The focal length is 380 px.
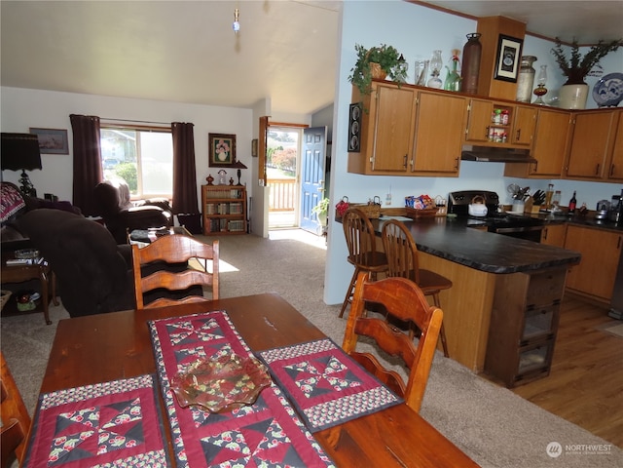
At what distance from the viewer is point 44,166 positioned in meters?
5.70

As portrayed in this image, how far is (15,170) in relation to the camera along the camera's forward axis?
16.3 ft

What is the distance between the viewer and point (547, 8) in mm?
3328

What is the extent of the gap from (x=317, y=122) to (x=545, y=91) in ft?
13.3

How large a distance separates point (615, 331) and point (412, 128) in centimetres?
247

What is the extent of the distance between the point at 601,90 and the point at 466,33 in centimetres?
164

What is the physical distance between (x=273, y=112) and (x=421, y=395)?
6625 millimetres

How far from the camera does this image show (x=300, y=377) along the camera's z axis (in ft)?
3.60

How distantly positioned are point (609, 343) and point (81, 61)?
6.30 meters

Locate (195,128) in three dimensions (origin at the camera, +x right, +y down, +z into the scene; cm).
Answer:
(-201, -182, 660)

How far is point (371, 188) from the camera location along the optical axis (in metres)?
3.64

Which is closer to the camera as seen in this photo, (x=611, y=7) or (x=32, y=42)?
(x=611, y=7)

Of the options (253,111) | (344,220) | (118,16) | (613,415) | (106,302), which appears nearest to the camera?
(613,415)

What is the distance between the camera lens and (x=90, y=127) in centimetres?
575

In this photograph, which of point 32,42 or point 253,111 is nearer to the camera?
point 32,42

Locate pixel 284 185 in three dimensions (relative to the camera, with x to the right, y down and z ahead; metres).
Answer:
(-0.59, -1.06, 8.41)

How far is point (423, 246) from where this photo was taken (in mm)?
2551

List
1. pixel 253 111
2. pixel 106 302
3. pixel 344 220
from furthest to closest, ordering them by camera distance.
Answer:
pixel 253 111
pixel 344 220
pixel 106 302

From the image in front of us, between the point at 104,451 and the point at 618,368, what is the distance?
10.7 feet

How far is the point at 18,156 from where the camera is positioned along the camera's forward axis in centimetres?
484

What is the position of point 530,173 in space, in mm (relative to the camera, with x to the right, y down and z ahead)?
(2316, -645, 4047)

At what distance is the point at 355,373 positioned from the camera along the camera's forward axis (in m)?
1.14

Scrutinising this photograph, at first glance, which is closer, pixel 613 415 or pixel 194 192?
pixel 613 415
